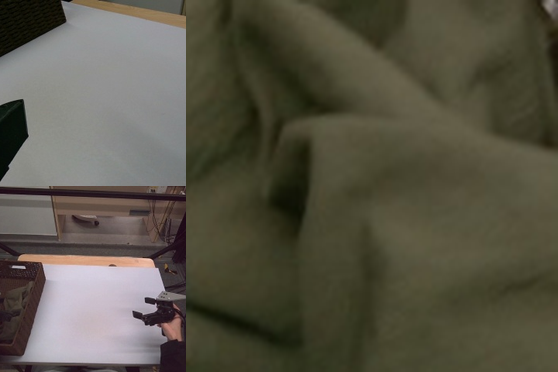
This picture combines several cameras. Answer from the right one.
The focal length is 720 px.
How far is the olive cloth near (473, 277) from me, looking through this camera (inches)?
5 in.
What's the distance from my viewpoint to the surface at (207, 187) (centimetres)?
19 cm.
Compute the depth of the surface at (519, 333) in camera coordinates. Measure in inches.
5 in.
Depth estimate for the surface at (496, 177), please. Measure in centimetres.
13 cm.
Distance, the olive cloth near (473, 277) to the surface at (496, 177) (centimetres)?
2 cm.
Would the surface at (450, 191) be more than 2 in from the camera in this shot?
Yes.
